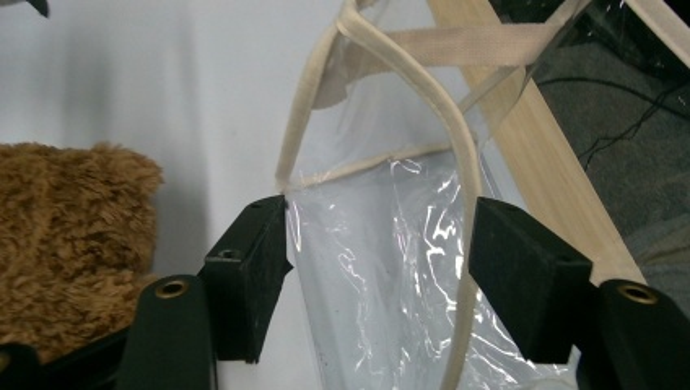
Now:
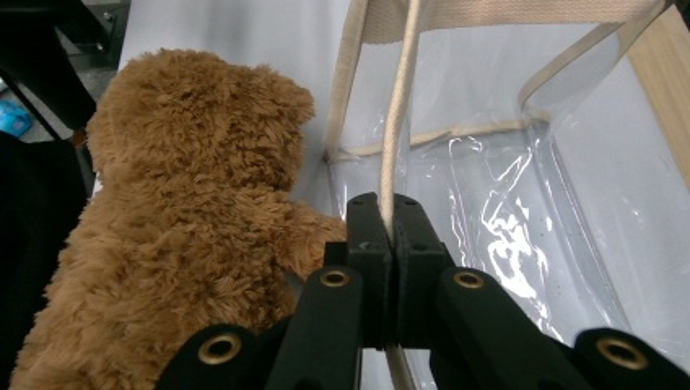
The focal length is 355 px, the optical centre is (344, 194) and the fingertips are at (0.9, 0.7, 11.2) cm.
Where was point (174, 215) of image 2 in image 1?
out of view
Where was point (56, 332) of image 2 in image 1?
out of view
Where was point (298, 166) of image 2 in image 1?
[149, 238]
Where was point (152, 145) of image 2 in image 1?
out of view
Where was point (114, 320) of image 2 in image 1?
out of view
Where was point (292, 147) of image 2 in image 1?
[135, 222]
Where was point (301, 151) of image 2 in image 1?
[148, 224]
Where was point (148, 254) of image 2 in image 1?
out of view
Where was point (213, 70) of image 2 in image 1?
[30, 164]
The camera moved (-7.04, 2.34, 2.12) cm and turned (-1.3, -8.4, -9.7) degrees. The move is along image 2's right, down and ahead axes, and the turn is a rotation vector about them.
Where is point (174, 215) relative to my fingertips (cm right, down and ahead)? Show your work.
Same point in image 1: out of view, so can't triangulate
Depth ≈ 17.5 cm
Right of the camera = (x - centre x) × depth / focal length = (174 - 344) × 17.5 / 355 = -8.4 cm
Down from the camera = (y - centre y) × depth / focal length = (215 - 194) × 17.5 / 355 = 1.0 cm
Offset = (right, down, depth) - fingertips = (-8.4, 1.0, 17.5) - (0.9, 0.7, 11.2) = (-9.3, 0.3, 6.3) cm
Is that point where the fingertips would close? no
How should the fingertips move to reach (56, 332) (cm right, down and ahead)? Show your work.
Same point in image 1: out of view, so can't triangulate
Depth ≈ 15.4 cm
Right of the camera ≈ -12.7 cm
Down from the camera ≈ 6.0 cm
Offset = (right, down, depth) - fingertips = (-12.7, 6.0, 15.4) - (0.9, 0.7, 11.2) = (-13.6, 5.3, 4.2) cm
Is that point where the fingertips would close? no
